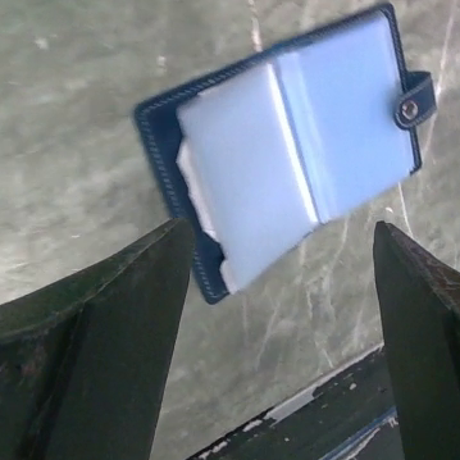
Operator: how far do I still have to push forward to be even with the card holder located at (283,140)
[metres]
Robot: 0.09 metres.
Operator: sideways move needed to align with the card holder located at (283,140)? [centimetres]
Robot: Left: 1 centimetre.
